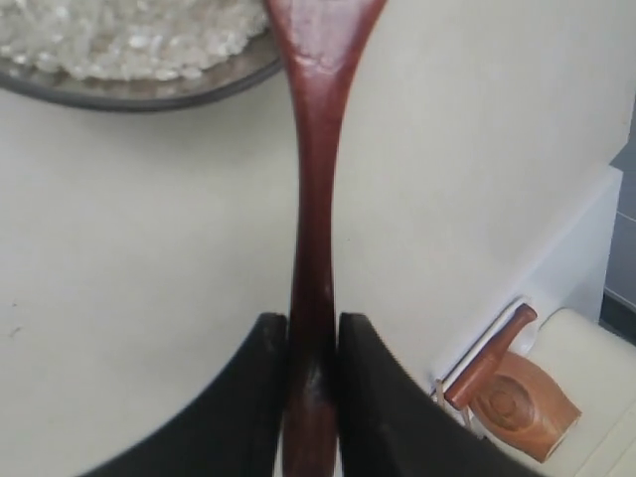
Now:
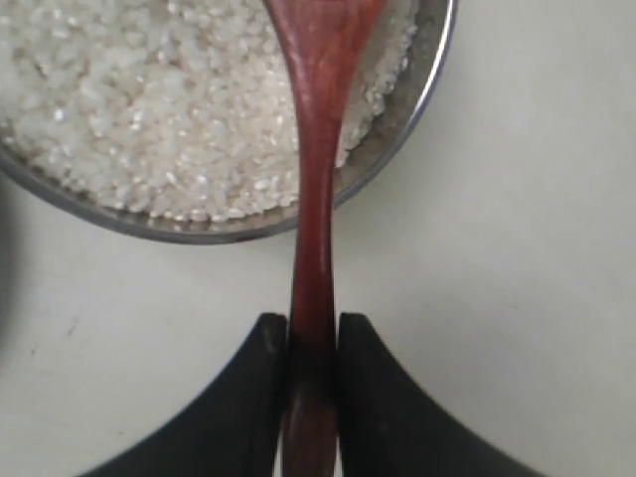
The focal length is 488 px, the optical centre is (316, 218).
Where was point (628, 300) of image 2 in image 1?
[438, 248]
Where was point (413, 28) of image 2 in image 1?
out of view
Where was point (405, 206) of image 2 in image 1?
[278, 121]
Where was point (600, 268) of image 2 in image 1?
[425, 217]
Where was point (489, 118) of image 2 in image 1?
[374, 52]
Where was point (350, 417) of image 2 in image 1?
on the gripper
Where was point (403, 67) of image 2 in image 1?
out of view
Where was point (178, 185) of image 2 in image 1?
[24, 17]
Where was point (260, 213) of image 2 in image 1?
[128, 83]
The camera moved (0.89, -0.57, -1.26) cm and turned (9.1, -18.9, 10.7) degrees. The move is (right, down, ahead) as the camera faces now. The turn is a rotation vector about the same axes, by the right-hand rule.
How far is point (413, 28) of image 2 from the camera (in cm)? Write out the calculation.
Same point in image 1: out of view, so can't triangulate
Estimated depth ≈ 15.0 cm
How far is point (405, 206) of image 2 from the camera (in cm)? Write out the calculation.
Same point in image 1: (278, 121)
Lens distortion: small
Without the rotation = (278, 121) rotated by (-9.1, 18.9, -10.7) degrees = (430, 192)
Parallax in x = 430 − 405 = 25 px
Pixels from centre = 430 − 316 = 114 px
Depth = (focal length × move right − pixels from centre × move ahead) ÷ parallax = (488 × 0.89 − 114 × (-1.26)) ÷ 25 = (434.32 − (-143.64)) ÷ 25 = 577.96 ÷ 25 = 23.1 cm
